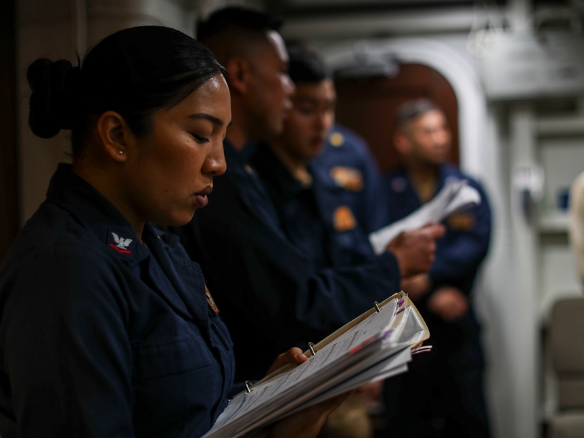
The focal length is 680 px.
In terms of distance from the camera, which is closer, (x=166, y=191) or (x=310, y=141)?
(x=166, y=191)

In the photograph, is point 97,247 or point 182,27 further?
point 182,27

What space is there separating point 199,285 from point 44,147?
1.03ft

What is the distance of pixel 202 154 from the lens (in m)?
0.92

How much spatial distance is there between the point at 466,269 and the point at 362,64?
1.51 m

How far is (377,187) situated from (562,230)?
133 cm

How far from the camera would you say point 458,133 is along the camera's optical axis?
4.31m

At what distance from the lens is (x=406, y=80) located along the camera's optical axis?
4.36 metres

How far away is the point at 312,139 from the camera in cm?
250

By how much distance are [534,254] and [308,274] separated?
2.98 metres

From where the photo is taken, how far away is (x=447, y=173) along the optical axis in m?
3.87

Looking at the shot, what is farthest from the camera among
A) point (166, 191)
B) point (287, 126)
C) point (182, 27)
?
point (287, 126)

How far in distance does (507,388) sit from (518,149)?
146cm

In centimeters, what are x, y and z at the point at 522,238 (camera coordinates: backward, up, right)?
(-406, -12, 139)

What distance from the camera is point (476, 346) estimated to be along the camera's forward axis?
143 inches

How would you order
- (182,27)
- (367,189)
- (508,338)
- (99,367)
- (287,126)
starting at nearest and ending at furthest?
(99,367), (182,27), (287,126), (367,189), (508,338)

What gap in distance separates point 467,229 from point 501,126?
35.5 inches

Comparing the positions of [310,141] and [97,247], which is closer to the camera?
[97,247]

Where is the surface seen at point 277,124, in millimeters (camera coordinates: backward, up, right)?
(-1564, 219, -33)

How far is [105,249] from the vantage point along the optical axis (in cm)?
85

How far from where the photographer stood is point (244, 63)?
1438mm

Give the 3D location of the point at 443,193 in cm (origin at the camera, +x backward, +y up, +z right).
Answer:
(-172, 6, 39)

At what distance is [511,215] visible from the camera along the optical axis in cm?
414
